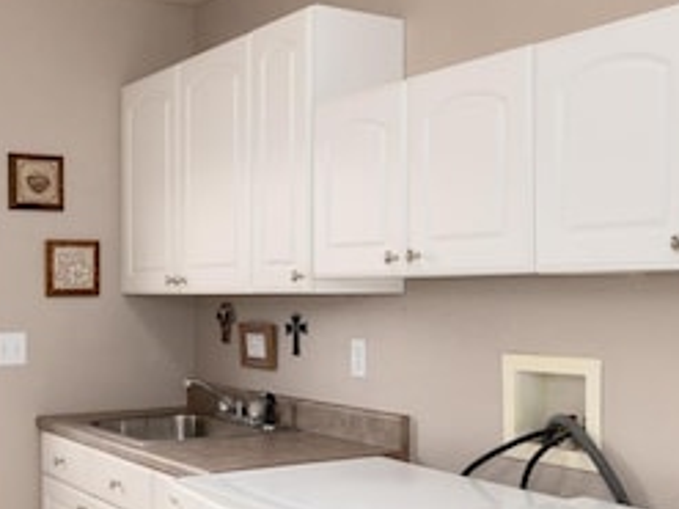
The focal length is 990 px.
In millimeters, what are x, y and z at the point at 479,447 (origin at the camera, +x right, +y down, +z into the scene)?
(365, 513, 2654)

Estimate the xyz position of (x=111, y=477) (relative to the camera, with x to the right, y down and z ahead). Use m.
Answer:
(-0.69, 0.68, 2.91)

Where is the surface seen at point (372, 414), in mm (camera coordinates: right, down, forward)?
(94, 484, 2995)

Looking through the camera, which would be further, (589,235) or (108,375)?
(108,375)

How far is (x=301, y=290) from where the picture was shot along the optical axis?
282 cm

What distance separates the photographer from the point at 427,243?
2441 mm

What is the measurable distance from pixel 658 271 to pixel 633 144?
262 millimetres

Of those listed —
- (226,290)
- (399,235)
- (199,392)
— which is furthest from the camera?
(199,392)

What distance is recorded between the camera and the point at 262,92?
2980 mm

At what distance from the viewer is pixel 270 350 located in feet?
11.3

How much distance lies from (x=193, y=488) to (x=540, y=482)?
2.81 feet

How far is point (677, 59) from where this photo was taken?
6.29 feet

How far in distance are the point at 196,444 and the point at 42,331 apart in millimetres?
926

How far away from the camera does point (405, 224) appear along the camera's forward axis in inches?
98.9

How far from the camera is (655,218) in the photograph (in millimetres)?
1948

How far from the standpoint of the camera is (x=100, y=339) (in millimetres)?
3664

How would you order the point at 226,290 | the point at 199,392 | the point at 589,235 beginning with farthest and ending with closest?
the point at 199,392
the point at 226,290
the point at 589,235

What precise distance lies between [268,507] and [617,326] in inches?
35.8

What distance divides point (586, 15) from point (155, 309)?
2.05 meters

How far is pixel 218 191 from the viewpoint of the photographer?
3169 millimetres

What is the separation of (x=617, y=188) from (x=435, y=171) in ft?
1.71

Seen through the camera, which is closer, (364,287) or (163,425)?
(364,287)
